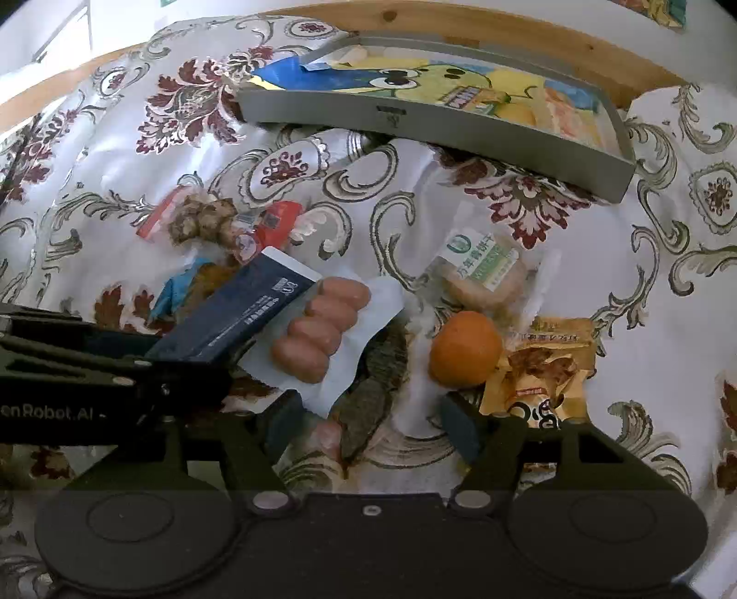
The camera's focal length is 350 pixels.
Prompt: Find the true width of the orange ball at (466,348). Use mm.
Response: 31mm

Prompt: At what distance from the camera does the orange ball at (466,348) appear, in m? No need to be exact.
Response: 0.15m

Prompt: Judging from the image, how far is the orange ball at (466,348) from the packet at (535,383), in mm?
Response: 39mm

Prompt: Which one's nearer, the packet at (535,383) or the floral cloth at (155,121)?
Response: the packet

